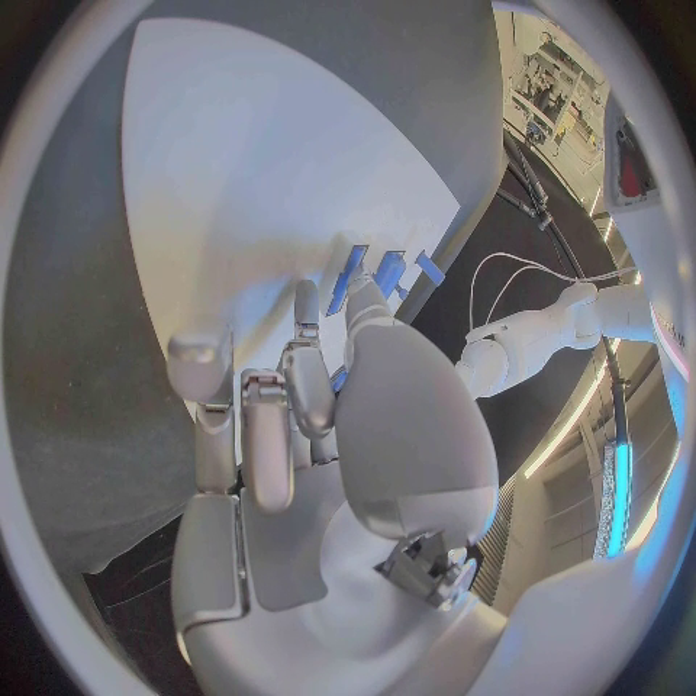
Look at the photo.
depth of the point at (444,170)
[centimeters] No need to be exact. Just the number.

15

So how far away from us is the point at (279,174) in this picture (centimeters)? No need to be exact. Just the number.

7

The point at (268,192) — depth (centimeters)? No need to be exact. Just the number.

7

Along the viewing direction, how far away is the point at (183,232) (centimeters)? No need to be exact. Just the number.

5

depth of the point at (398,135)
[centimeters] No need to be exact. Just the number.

9

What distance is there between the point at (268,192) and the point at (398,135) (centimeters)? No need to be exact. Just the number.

9

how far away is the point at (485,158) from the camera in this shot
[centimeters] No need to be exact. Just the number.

21

